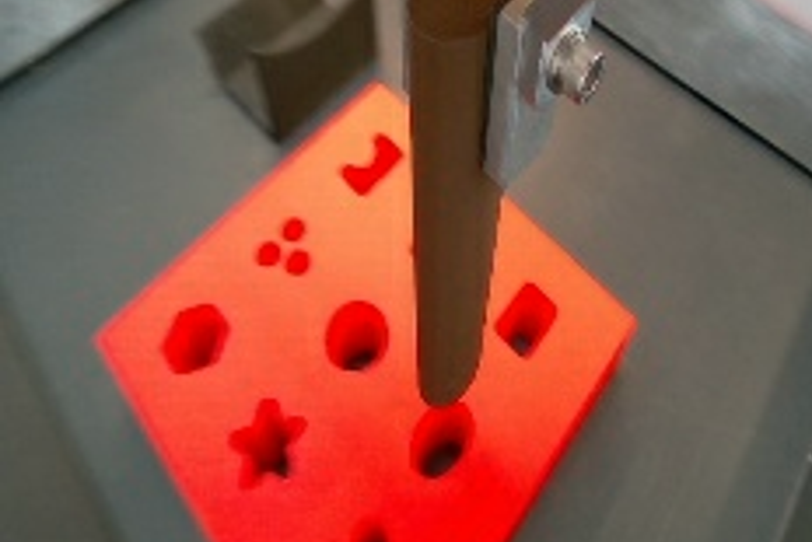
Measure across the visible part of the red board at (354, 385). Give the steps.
Real size ~ 22.7 cm
Edges: (203, 235), (505, 536)
Apparent size = sqrt((505 - 203)**2 + (536 - 235)**2) = 426 px
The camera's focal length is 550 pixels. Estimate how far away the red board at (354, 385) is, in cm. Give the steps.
Distance = focal length * real size / apparent size = 550 * 22.7 / 426 = 29.3 cm
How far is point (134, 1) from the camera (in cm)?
54.9
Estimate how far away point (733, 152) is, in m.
0.447
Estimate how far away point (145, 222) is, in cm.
42.1
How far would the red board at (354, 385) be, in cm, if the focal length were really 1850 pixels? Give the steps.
Distance = focal length * real size / apparent size = 1850 * 22.7 / 426 = 98.6 cm
